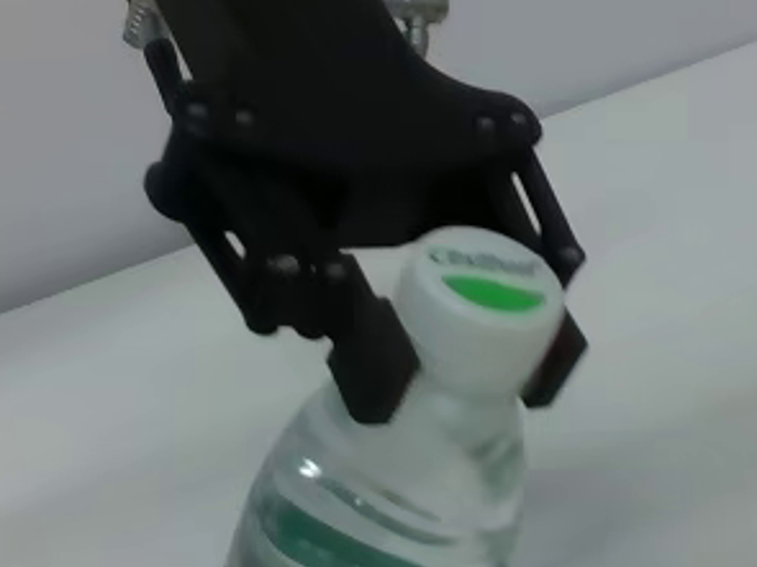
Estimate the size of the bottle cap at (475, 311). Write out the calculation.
Actual span ~ 3.3 cm
Edge pixels: (404, 276), (548, 348)
Span in pixels = sqrt((548 - 404)**2 + (348 - 276)**2) = 161 px
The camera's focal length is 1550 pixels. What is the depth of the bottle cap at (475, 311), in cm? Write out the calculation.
Depth = focal length * actual span / span in pixels = 1550 * 3.3 / 161 = 31.8 cm
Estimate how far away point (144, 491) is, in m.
0.610
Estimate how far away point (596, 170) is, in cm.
80.1
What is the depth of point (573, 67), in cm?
90.1
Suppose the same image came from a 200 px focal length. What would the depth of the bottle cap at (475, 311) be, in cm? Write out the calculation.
Depth = focal length * actual span / span in pixels = 200 * 3.3 / 161 = 4.1 cm
